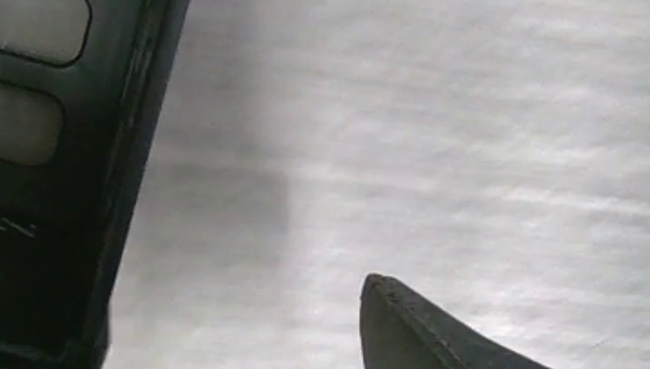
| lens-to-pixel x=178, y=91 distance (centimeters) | 18.7 |
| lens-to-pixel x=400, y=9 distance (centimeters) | 20.0 |
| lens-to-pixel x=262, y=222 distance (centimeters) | 19.9 |
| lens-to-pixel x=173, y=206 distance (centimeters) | 19.2 |
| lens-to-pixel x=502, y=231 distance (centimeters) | 21.9 |
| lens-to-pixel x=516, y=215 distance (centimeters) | 22.0 |
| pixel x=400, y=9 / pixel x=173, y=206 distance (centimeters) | 7.4 |
